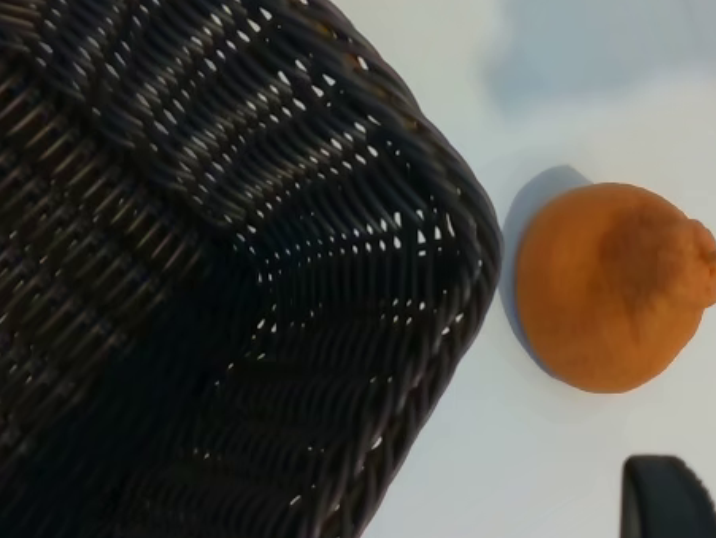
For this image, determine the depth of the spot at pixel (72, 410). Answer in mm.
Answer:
198 millimeters.
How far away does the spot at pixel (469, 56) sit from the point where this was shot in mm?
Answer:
255 millimeters.
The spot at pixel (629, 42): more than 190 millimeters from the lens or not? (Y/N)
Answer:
Y.
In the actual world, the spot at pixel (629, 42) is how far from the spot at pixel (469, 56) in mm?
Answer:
78 millimeters.
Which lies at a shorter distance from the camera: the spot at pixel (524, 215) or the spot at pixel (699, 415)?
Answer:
The spot at pixel (524, 215).
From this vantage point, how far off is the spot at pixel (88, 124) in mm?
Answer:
202 millimeters.
